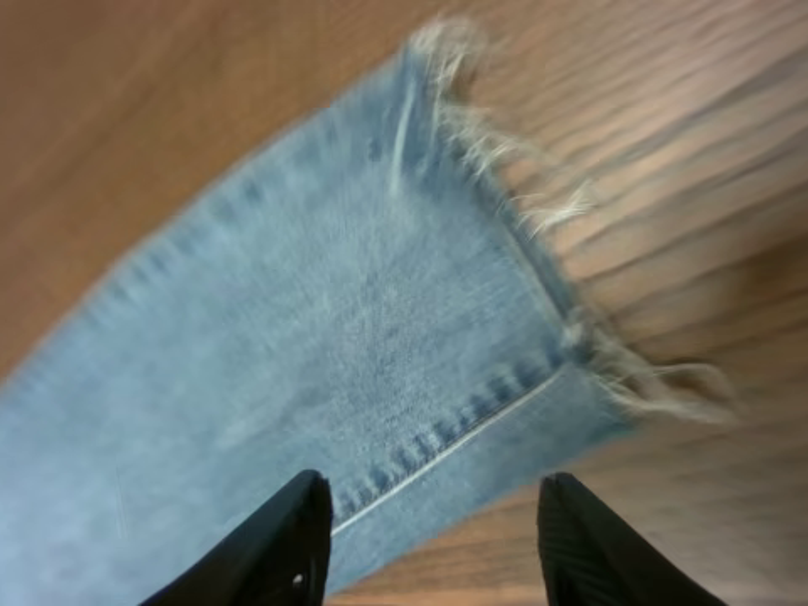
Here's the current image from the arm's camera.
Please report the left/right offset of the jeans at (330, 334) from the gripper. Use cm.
left by 3.6 cm

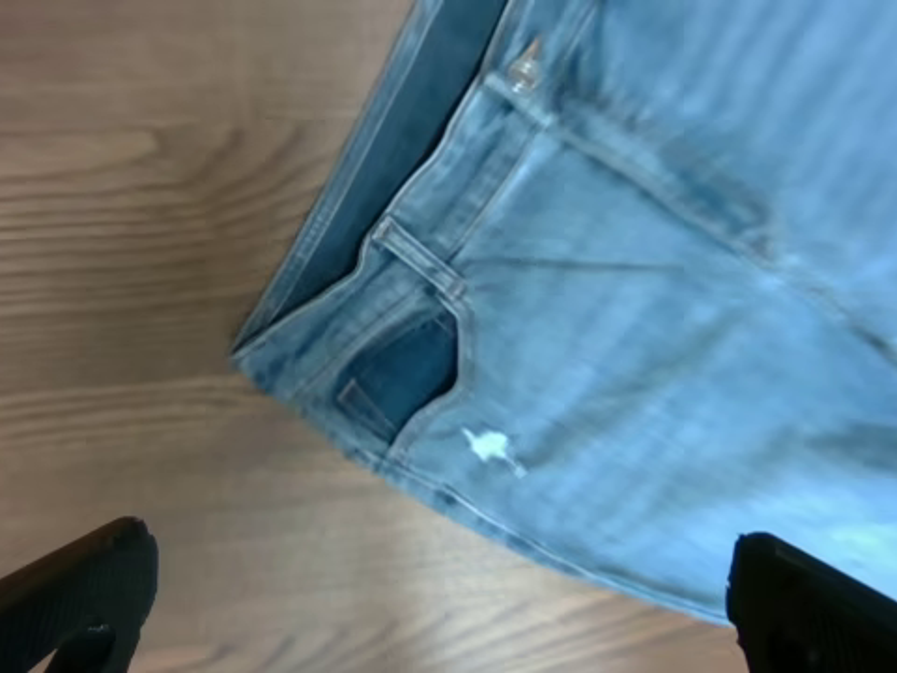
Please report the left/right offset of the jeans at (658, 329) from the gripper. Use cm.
right by 12.0 cm

